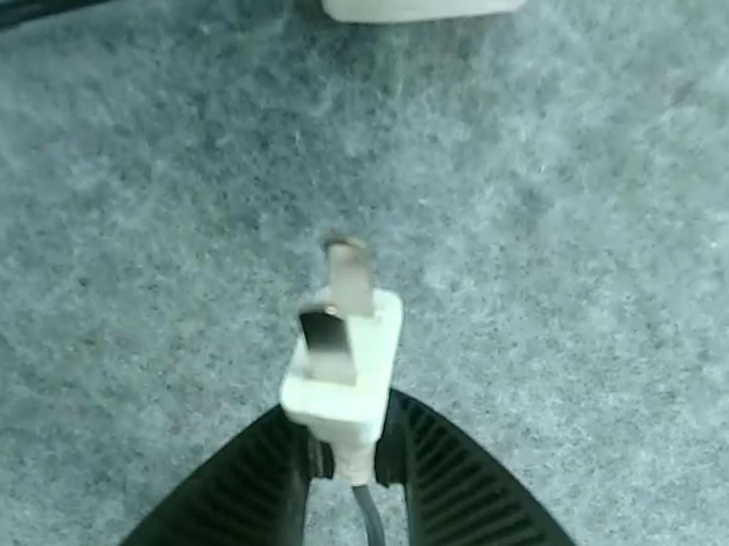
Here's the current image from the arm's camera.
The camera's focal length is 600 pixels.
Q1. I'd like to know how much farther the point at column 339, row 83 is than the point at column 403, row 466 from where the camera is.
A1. About 1.7 inches.

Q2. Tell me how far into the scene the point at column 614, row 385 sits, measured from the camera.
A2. I'd estimate 6.5 inches.

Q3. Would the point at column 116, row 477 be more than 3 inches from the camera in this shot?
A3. yep

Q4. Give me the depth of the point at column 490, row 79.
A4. Around 5.9 inches.

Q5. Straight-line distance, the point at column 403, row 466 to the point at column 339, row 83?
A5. About 3.7 inches.

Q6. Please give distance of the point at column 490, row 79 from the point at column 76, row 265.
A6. It's about 4.6 inches.

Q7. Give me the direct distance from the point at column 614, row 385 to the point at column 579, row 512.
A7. I get 1.6 inches.

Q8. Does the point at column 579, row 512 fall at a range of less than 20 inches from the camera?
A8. yep

